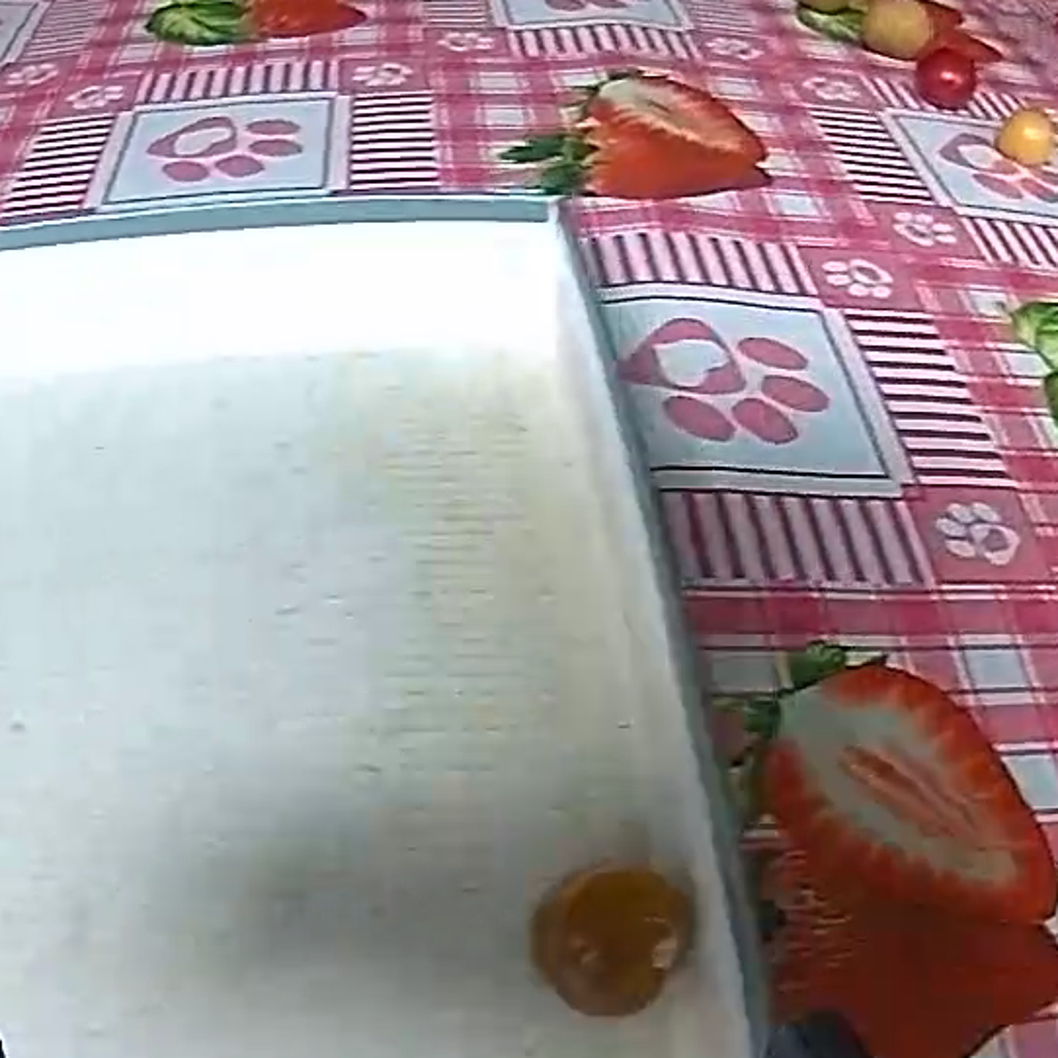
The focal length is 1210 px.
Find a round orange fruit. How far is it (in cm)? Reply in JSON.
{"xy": [610, 937], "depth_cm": 16.5}
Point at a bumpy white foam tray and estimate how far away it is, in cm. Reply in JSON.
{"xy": [157, 621], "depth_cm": 22.2}
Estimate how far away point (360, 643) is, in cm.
21.8
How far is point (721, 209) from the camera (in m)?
0.307
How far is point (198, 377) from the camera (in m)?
0.265
